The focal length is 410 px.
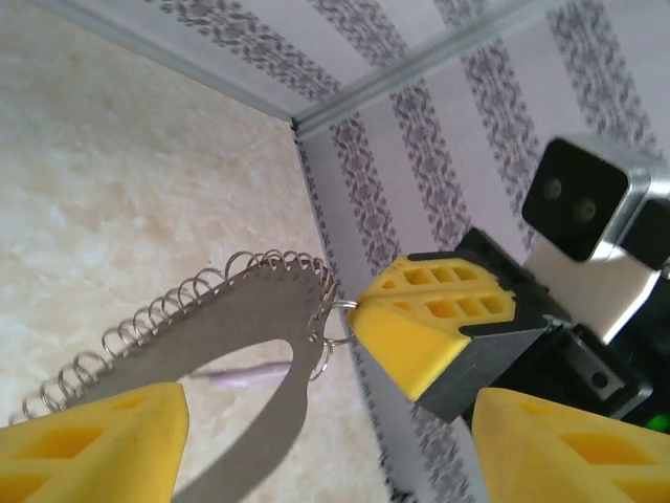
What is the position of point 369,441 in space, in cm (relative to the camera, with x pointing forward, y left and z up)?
(66.8, -6.7, -30.4)

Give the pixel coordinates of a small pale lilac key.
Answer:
(246, 377)

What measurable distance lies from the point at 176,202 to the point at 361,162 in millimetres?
421

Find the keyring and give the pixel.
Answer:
(251,309)

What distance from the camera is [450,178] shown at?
2.341ft

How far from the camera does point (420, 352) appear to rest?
147 mm

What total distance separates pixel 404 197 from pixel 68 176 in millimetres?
539

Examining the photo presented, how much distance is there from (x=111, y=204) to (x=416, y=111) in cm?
54.8

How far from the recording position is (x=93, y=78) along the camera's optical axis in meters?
0.419

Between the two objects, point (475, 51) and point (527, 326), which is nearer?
point (527, 326)

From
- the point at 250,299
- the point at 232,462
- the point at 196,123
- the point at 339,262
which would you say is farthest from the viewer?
the point at 339,262

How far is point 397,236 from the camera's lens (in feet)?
2.496

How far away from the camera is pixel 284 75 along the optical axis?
2.251 ft

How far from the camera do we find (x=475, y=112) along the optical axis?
27.25 inches

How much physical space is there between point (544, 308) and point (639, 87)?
1.992 ft

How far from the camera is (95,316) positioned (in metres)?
0.350

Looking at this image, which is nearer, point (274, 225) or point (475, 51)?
point (274, 225)

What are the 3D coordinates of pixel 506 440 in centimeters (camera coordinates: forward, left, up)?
(7.9, -3.4, -3.6)

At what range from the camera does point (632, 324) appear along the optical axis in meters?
0.205
